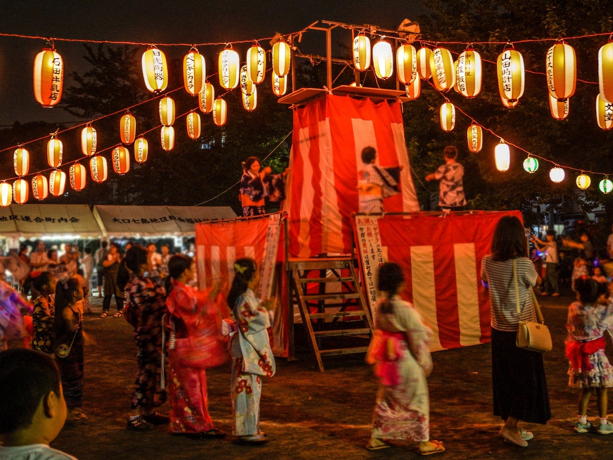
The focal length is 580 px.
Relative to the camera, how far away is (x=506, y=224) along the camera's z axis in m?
4.82

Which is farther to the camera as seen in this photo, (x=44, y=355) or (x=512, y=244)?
(x=512, y=244)

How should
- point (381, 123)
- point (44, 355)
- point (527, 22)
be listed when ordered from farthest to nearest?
1. point (527, 22)
2. point (381, 123)
3. point (44, 355)

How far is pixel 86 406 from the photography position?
270 inches

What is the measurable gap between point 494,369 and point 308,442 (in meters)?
1.77

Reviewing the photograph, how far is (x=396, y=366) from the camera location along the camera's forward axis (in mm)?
4581

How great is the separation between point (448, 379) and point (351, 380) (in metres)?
1.27

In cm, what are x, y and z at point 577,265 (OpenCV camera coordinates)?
(698, 92, 1466)

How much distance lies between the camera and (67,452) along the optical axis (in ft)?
17.1

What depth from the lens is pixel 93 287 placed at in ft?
76.4

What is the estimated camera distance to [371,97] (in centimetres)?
1073

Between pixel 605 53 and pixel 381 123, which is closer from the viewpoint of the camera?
pixel 605 53

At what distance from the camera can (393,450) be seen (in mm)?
4901

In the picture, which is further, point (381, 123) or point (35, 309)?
point (381, 123)

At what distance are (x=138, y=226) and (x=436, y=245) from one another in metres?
15.9

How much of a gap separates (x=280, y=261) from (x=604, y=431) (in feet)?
18.1

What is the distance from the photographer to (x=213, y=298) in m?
5.34

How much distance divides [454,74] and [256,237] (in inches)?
197

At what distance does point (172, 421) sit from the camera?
5.56 m

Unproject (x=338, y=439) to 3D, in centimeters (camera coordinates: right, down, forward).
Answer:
(29, 189, 526)

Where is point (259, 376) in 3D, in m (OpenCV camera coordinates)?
(-0.41, 1.28, 5.14)

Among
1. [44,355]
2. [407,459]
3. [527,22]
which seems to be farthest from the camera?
[527,22]

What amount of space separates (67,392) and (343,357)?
15.2ft
